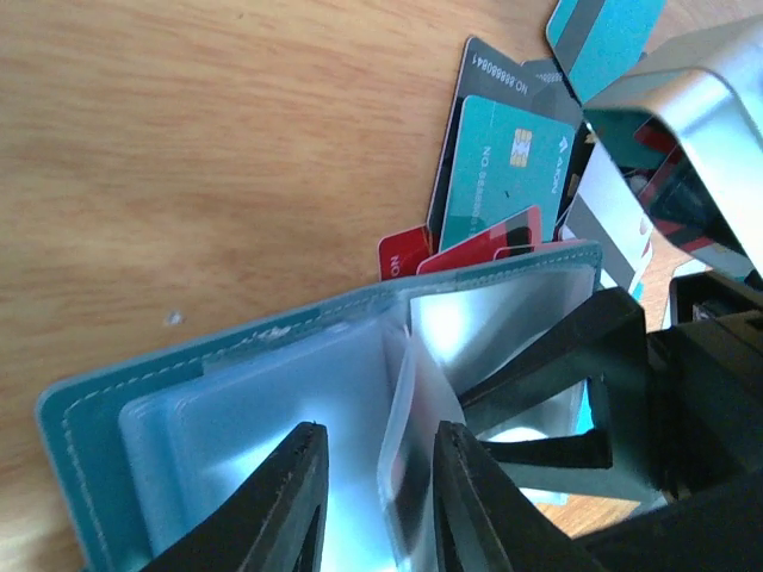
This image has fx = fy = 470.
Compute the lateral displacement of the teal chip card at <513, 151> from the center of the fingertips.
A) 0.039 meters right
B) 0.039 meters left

A) 0.039 meters right

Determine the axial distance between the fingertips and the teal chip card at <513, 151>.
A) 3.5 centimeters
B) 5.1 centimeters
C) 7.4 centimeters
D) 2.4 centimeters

C) 7.4 centimeters

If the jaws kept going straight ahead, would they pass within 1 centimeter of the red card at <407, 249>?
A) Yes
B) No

B) No

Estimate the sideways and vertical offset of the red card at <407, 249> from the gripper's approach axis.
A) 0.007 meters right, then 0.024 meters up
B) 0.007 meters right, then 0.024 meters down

A) 0.007 meters right, then 0.024 meters up

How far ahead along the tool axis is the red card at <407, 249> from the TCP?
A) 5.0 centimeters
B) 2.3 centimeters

A) 5.0 centimeters

